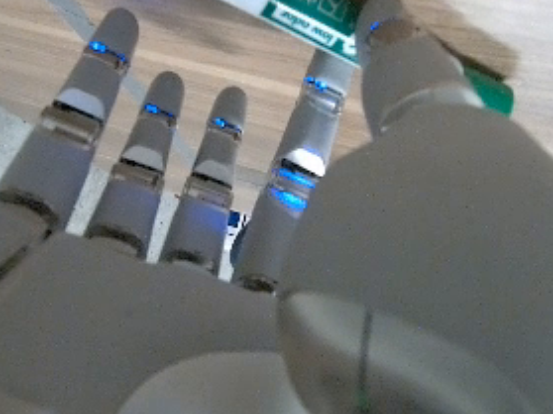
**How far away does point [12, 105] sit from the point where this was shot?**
Approx. 44.0 centimeters.

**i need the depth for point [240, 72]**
Approx. 21.9 centimeters.

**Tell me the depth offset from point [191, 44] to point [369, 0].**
Approx. -7.4 centimeters.

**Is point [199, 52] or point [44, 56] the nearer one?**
Point [199, 52].

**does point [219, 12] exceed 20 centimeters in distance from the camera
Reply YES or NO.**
NO.

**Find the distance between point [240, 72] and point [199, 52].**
Approx. 2.3 centimeters.

